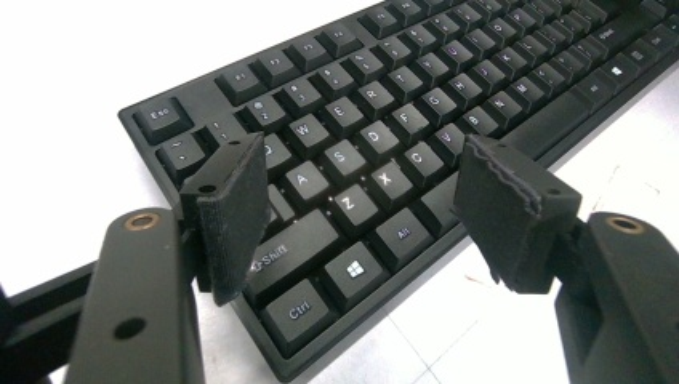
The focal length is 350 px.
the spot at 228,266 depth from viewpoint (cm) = 7.7
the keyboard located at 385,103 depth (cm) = 15.9
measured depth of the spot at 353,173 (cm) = 14.1
